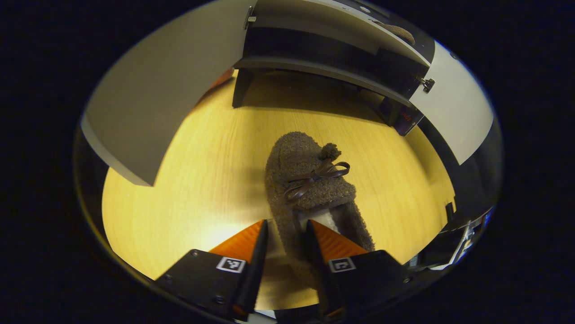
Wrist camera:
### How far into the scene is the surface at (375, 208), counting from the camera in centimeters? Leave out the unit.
22.9

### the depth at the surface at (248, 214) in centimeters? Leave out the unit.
19.3

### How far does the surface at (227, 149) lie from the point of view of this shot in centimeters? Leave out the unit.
24.5

